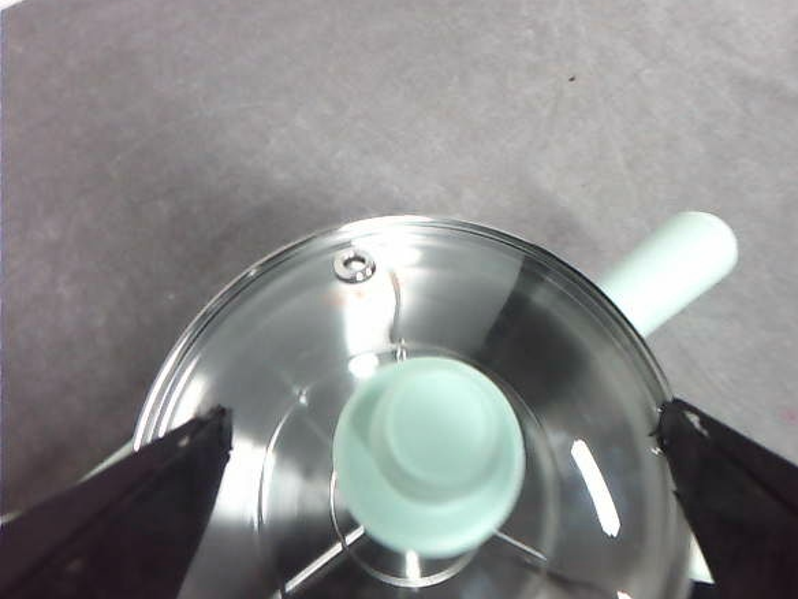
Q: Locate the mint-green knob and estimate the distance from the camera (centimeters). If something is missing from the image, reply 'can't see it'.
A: (431,454), 13.9 centimeters
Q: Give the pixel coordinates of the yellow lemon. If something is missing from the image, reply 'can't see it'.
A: can't see it
